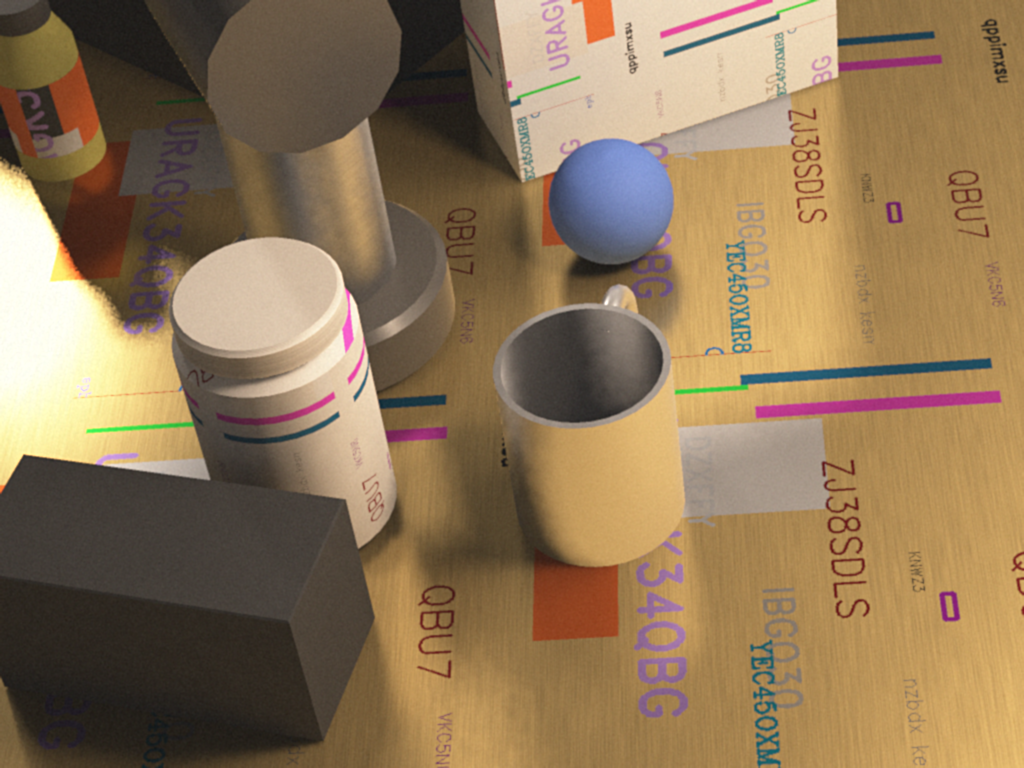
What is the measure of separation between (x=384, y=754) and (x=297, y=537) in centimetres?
9.0

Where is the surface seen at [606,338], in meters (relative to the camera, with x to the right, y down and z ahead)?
(0.038, -0.018, 0.949)

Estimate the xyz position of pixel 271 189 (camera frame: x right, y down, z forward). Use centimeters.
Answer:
(-10.0, -8.1, 97.5)

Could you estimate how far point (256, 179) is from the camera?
3.199 ft

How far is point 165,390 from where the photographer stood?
1.052 m

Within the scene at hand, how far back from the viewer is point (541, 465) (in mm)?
914

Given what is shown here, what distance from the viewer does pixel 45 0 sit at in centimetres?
111.9

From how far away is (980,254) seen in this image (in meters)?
1.052

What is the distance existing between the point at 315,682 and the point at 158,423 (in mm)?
198

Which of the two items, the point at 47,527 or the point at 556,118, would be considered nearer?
the point at 47,527

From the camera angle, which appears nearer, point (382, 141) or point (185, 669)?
point (185, 669)

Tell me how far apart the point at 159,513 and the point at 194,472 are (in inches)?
4.58

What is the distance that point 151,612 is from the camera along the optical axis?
2.858 feet

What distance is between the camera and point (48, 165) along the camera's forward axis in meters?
1.163

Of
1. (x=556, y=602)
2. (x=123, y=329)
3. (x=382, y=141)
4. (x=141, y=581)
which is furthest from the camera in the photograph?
(x=382, y=141)

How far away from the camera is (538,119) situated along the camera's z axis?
3.622 feet

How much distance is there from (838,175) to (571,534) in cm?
26.3
